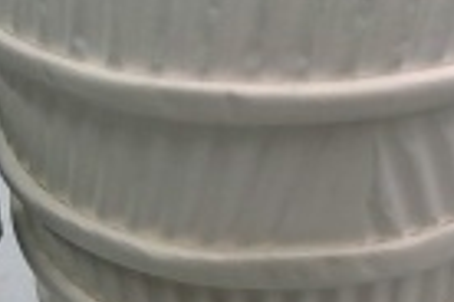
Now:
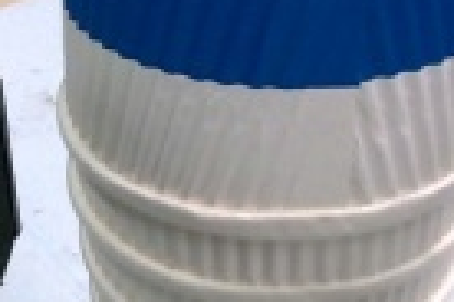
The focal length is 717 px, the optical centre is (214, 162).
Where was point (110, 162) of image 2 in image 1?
[38, 178]
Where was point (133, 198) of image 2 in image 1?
[67, 228]
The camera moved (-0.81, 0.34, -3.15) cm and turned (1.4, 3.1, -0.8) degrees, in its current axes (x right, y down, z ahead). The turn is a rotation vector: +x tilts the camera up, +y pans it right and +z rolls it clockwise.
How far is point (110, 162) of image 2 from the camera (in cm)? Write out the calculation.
Same point in image 1: (38, 178)
Lens distortion: small
Without the rotation = (38, 178) rotated by (-1.4, -3.1, 0.8) degrees = (-4, 193)
Shift in x = -4 - 110 = -114 px
Pixels from centre = -4 - 214 = -218 px
Depth = (focal length * move right - pixels from centre * move ahead) / shift = (717 * (-0.81) - (-218) * (-3.15)) / (-114) = (-580.77 - 686.7) / (-114) = -1267.47 / (-114) = 11.1 cm
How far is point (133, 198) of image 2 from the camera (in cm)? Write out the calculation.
Same point in image 1: (67, 228)
Lens distortion: small
Without the rotation = (67, 228) rotated by (-1.4, -3.1, 0.8) degrees = (25, 244)
Shift in x = 25 - 133 = -108 px
Pixels from centre = 25 - 214 = -189 px
Depth = (focal length * move right - pixels from centre * move ahead) / shift = (717 * (-0.81) - (-189) * (-3.15)) / (-108) = (-580.77 - 595.35) / (-108) = -1176.12 / (-108) = 10.9 cm
